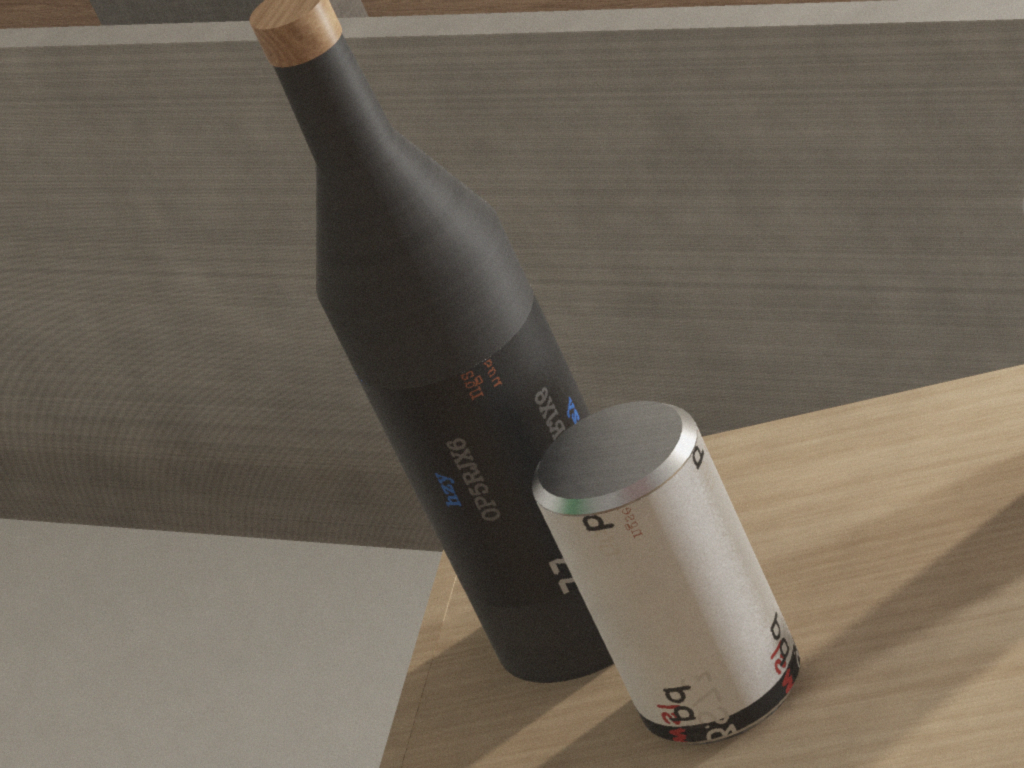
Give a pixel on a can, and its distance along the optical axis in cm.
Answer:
(667, 572), 153.2 cm

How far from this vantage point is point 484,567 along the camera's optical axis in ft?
5.334

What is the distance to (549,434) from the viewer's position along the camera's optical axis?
1600mm

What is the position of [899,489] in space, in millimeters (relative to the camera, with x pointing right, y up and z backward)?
(156, -43, -1669)

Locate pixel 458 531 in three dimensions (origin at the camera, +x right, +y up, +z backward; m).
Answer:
(-0.021, -0.058, -1.619)

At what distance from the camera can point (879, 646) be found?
1589mm

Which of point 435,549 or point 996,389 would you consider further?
point 435,549

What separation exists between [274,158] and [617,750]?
0.851 meters

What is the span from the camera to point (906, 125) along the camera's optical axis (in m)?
2.095

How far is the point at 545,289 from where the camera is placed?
7.652 feet

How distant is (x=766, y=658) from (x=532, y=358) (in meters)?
0.146

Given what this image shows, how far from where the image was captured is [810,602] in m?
1.630

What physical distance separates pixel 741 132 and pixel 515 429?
0.604 metres

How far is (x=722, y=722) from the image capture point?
5.147 ft

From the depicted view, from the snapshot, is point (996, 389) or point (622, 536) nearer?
point (622, 536)

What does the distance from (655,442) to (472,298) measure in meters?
0.092

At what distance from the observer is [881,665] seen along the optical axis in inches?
62.14

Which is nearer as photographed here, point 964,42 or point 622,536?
point 622,536
